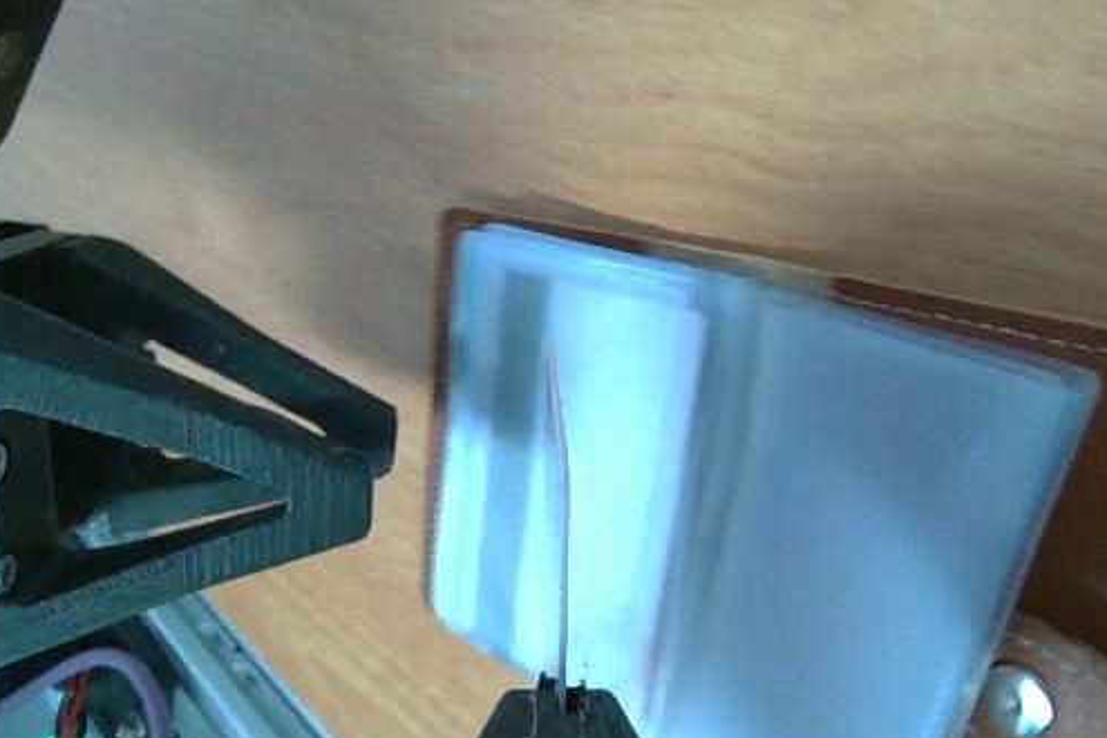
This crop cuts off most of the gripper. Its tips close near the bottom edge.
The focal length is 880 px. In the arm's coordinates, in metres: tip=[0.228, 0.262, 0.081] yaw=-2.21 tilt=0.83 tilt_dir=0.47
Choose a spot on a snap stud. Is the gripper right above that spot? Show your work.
Snap stud: pixel (1007, 698)
Going straight down, the gripper lands at: (803, 618)
Error right in the image ~ 0.030 m
Error up in the image ~ -0.003 m
Image right, in the arm's axes = (cos(yaw), sin(yaw)) = (cos(-2.21), sin(-2.21)) = (-0.597, -0.803)
Image up, in the arm's axes = (-sin(yaw), cos(yaw)) = (0.803, -0.597)
Move = error right * image right + error up * image up = 0.030 * (-0.597, -0.803) + (-0.003) * (0.803, -0.597) = (-0.020, -0.022) m
New position = tip + move = (0.228, 0.262) + (-0.020, -0.022) = (0.208, 0.240) m
Length of the move = sqrt((-0.020)**2 + (-0.022)**2) = 0.030 m
Lined up (within 0.02 m)? 0.030 >= 0.02, so no
